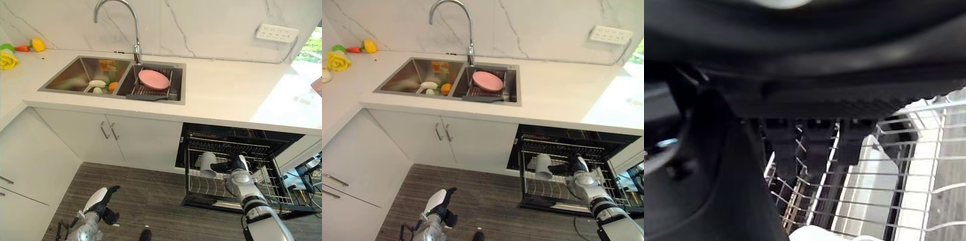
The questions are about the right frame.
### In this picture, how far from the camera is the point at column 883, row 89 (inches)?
From where the picture was taken, the point at column 883, row 89 is about 2.5 inches away.

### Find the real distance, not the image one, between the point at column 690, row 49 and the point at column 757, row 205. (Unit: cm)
Straight-line distance, the point at column 690, row 49 to the point at column 757, row 205: 3.7 centimeters.

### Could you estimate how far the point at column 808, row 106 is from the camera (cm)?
From the viewpoint of this photo, the point at column 808, row 106 is 7.2 centimeters away.

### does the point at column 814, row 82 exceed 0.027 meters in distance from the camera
Yes.

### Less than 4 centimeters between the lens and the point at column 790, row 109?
No.

